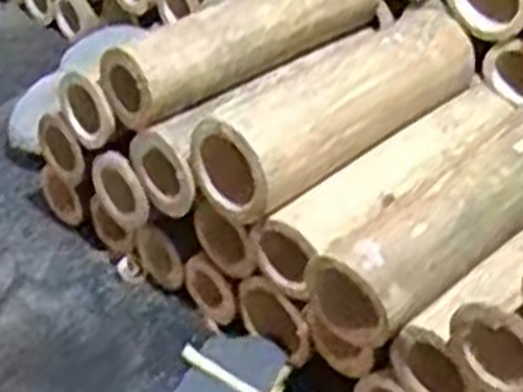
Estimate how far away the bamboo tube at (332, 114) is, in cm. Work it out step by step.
Opposite edges: (200, 190), (460, 25)
Actual size: about 17.0 cm
Size in pixels = sqrt((460 - 200)^2 + (190 - 25)^2) = 308 px
Focal length: about 1000 px
Distance from the camera = focal length * actual size / size in pixels = 1000 * 17.0 / 308 = 55.2 cm
